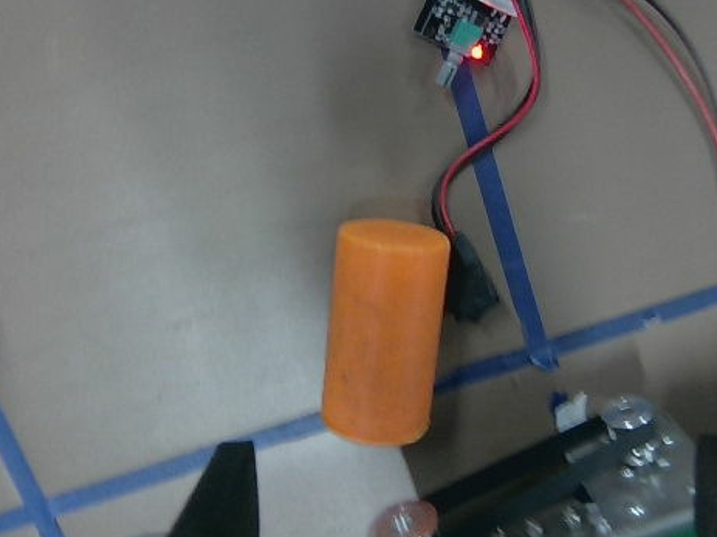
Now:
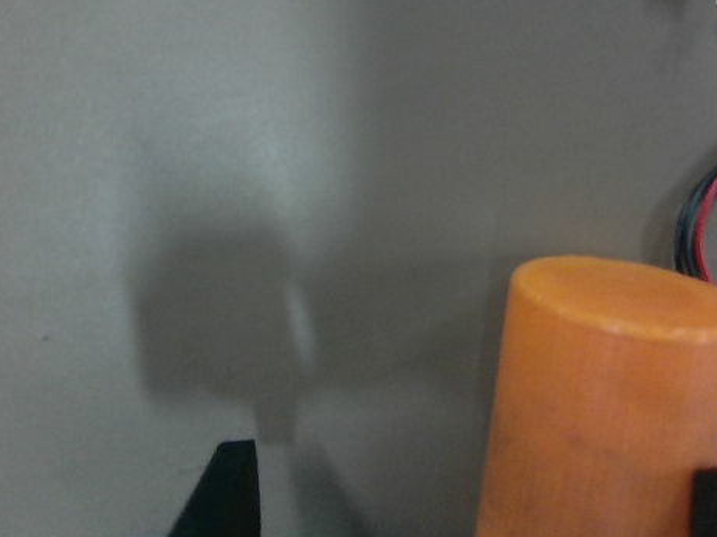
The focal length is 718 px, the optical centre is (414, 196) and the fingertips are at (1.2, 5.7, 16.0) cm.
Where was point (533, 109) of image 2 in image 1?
[354, 135]
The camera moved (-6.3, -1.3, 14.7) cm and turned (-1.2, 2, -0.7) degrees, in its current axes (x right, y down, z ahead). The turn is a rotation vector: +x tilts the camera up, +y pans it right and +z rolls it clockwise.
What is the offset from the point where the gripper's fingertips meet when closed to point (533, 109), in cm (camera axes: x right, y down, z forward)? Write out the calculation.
Same point in image 1: (354, 135)
Lens distortion: small
Corrected for the turn = (354, 135) rotated by (1.2, -2, 0.7) degrees = (329, 119)
Disparity in x = 329 - 533 = -204 px
Pixels from centre = 329 - 414 = -85 px
Depth = (focal length * move right - pixels from centre * move ahead) / disparity = (718 * (-6.3) - (-85) * 14.7) / (-204) = (-4523.4 - (-1249.5)) / (-204) = -3273.9 / (-204) = 16.0 cm
Right of the camera = (x - centre x) * depth / focal length = (533 - 414) * 16.0 / 718 = 2.7 cm
Down from the camera = (y - centre y) * depth / focal length = (109 - 196) * 16.0 / 718 = -1.9 cm
Offset = (right, down, depth) - fingertips = (2.7, -1.9, 16.0) - (1.2, 5.7, 16.0) = (1.5, -7.6, 0.0) cm
Between the fingers? no
